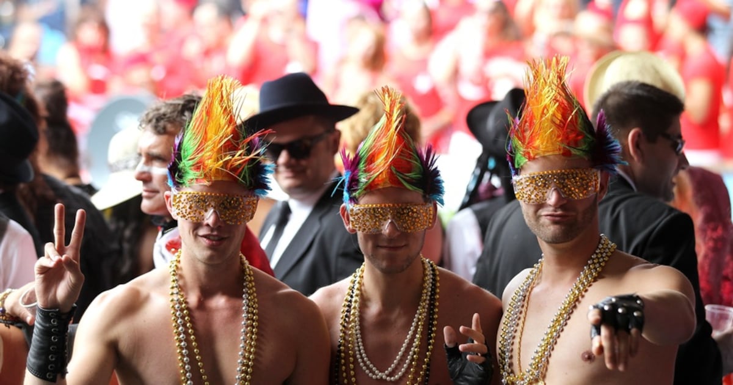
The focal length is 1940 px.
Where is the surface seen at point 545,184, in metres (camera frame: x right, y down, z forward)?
(0.59, -0.03, 6.41)

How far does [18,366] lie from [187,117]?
1276 mm

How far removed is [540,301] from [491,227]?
2353 millimetres

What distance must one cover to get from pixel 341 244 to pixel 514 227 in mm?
1384

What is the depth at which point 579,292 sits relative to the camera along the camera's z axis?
21.0ft

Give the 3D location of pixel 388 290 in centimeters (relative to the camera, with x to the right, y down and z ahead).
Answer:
(8, 36, 710)

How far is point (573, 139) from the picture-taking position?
648 centimetres

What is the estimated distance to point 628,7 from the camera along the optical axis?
68.7 ft

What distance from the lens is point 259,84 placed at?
23.3 metres

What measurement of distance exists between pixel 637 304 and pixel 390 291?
1955 mm

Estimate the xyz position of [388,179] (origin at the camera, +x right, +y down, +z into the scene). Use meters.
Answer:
(0.08, -0.04, 6.87)

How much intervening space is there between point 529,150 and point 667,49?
46.4 ft

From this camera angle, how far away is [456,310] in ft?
23.2

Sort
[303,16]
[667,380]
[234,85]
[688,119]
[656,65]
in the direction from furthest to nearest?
[303,16] > [688,119] > [656,65] > [234,85] > [667,380]

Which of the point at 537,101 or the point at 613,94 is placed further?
the point at 613,94

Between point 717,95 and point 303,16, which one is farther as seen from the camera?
point 303,16

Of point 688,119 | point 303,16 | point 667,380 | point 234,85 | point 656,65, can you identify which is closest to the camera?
point 667,380

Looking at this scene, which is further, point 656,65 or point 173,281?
point 656,65

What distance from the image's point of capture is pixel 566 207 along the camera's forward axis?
6375 mm

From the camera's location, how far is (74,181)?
11930mm

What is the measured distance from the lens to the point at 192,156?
666 centimetres

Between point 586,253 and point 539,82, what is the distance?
0.63m

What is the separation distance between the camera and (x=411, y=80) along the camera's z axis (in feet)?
71.7
